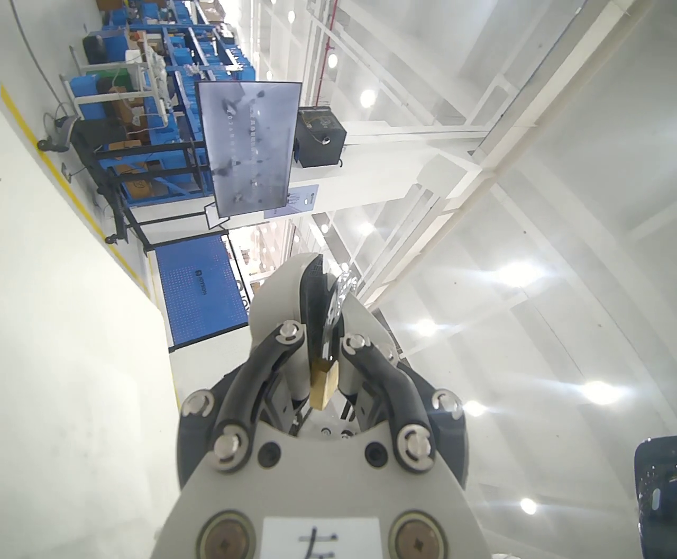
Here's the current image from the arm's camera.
Along the camera's viewing axis, pixel (550,406) is 3.26 m out.
The estimated depth of pixel (432,277) from the camera is 4.82 m.
Between pixel (96,174) and pixel (457,133), the more distant from the lens is pixel (457,133).
When pixel (189,248) and pixel (458,319) are compared by distance to the camera, the closer is pixel (189,248).
Pixel (550,406) and pixel (458,319) sit about 1.73 m from each other.
The z-distance from the camera to pixel (491,124) is 2.80 m.
